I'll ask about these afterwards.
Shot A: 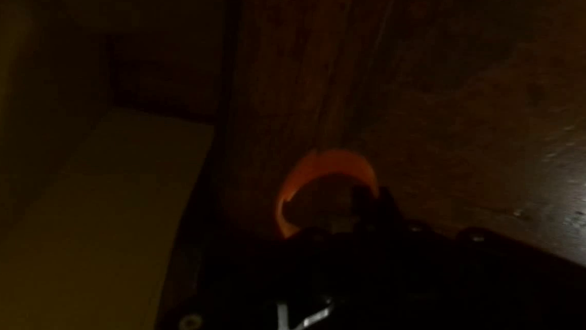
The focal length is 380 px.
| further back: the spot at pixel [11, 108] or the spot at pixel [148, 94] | the spot at pixel [148, 94] |
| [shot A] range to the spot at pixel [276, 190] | 22.4 cm |
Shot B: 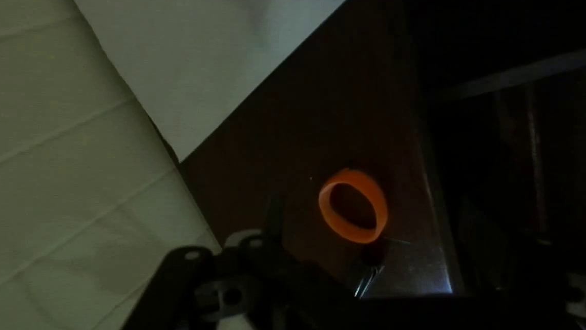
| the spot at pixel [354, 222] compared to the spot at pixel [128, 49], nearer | the spot at pixel [354, 222] |
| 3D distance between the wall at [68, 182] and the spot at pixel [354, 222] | 27.7 cm |
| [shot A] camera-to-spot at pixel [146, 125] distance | 105.6 cm |
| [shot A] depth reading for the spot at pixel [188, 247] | 24.0 cm |
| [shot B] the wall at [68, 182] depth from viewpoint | 37.2 cm |
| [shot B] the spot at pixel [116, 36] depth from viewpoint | 38.2 cm |
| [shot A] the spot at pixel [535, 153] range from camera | 19.4 cm |
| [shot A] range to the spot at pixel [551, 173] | 20.3 cm |
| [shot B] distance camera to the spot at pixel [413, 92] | 21.3 cm |
